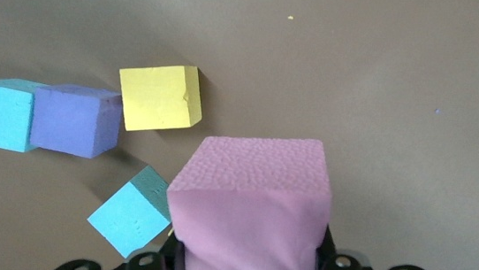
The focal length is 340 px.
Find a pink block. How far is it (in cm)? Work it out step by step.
Position in the image: (248, 199)
Opposite edges: (175, 229), (324, 229)
Size in the image = 324 - 175 = 149 px
Actual size: about 5.5 cm
Depth = focal length * actual size / size in the image = 340 * 5.5 / 149 = 12.6 cm
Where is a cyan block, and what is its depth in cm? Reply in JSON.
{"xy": [11, 95], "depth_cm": 31.9}
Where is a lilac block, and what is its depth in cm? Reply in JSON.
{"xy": [77, 118], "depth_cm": 32.5}
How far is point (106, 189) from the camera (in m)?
0.39
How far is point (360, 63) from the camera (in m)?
0.38
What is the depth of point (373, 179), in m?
0.40
